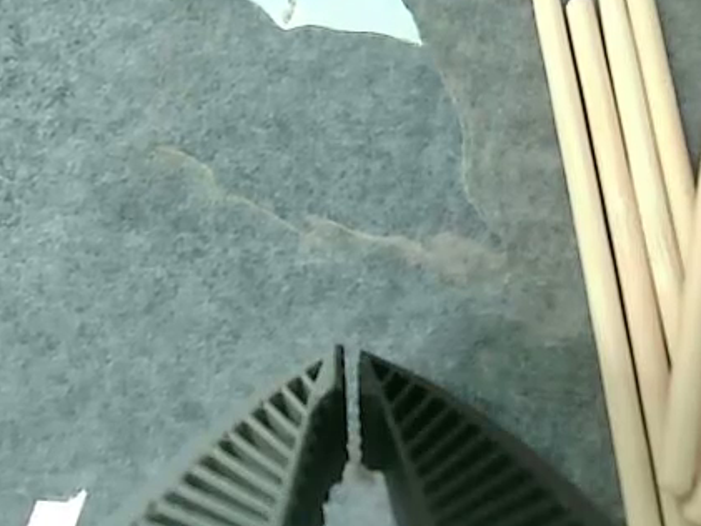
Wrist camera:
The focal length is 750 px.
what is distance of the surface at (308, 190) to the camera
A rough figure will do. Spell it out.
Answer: Seventeen centimetres.
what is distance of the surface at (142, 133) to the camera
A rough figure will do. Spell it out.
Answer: Eighteen centimetres.
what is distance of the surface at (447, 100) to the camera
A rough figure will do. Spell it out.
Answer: Sixteen centimetres.
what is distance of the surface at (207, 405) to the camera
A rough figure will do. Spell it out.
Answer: Sixteen centimetres.
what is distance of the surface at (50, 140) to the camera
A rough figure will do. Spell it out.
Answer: Nineteen centimetres.
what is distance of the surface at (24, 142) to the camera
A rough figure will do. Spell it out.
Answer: Nineteen centimetres.
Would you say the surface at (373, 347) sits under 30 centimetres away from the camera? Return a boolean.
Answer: True
